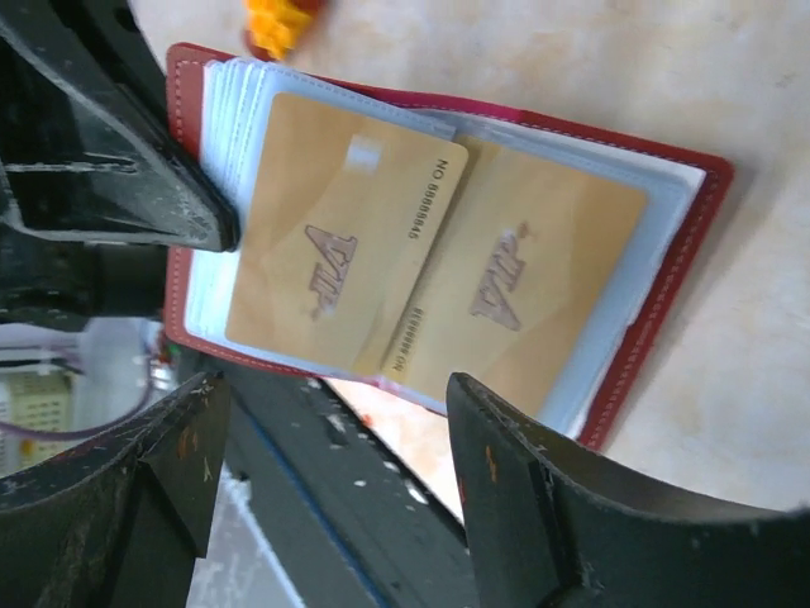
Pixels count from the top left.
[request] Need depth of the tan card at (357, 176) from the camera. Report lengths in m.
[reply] Roughly 0.148 m from the viewpoint.
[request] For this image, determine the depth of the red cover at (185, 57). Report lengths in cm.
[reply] 14.6 cm or so.
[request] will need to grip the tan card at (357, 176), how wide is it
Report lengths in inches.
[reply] Approximately 2.1 in.
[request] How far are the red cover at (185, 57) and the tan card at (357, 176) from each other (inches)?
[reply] Best guess: 2.2 in.
